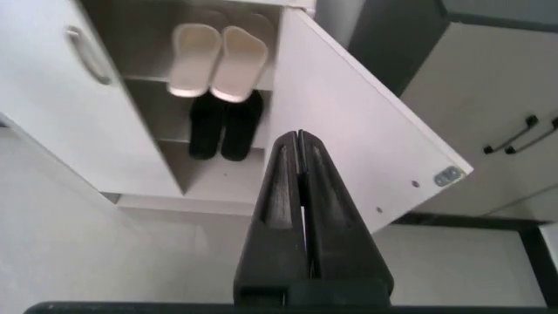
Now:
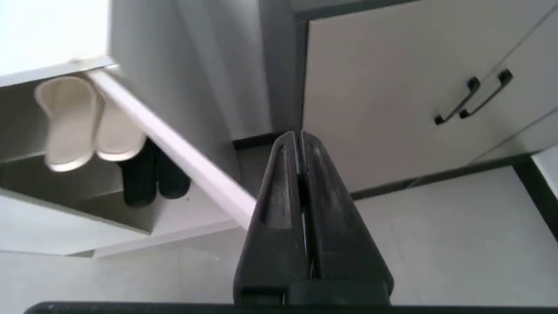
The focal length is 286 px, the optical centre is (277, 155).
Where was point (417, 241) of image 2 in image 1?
[419, 276]
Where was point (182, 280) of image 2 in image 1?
[192, 250]
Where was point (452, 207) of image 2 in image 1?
[457, 254]
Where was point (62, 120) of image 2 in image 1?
[186, 58]
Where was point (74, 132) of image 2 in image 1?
[195, 68]
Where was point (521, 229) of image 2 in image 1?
[518, 293]
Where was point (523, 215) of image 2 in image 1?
[522, 281]
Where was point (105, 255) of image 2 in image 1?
[128, 206]
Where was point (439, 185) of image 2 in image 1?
[450, 231]
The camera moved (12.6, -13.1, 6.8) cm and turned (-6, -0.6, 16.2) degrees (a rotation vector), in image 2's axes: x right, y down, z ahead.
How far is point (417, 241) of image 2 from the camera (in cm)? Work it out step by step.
In image 1: (419, 276)
Lens distortion: small
Corrected for the turn = (419, 276) rotated by (6, 0.6, -16.2) degrees = (442, 200)
Parallax in y = 200 − 241 = -41 px
Pixels from centre = 200 − 155 = 45 px
Depth = (focal length × move down − pixels from centre × move ahead) ÷ parallax = (286 × (-13.1) − 45 × 6.8) ÷ (-41) = (-3746.6 − 306) ÷ (-41) = -4052.6 ÷ (-41) = 98.8 cm
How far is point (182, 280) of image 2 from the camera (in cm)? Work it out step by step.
In image 1: (192, 250)
Lens distortion: small
Corrected for the turn = (192, 250) rotated by (6, 0.6, -16.2) degrees = (223, 237)
Parallax in y = 237 − 280 = -43 px
Pixels from centre = 237 − 155 = 82 px
Depth = (focal length × move down − pixels from centre × move ahead) ÷ parallax = (286 × (-13.1) − 82 × 6.8) ÷ (-43) = (-3746.6 − 557.6) ÷ (-43) = -4304.2 ÷ (-43) = 100.1 cm
